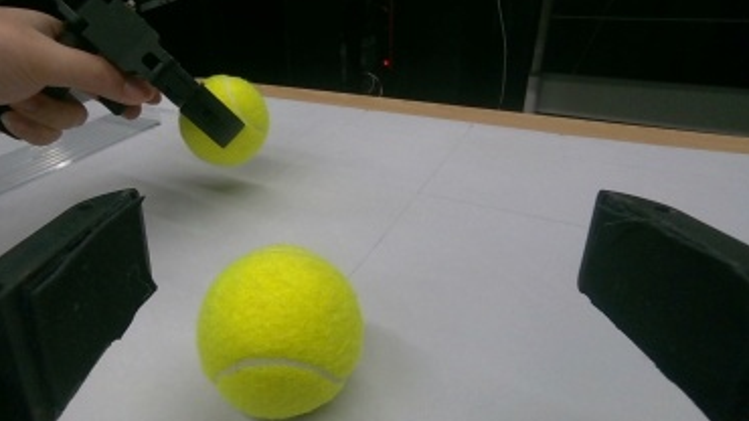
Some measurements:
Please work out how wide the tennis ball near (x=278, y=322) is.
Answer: 0.063 meters
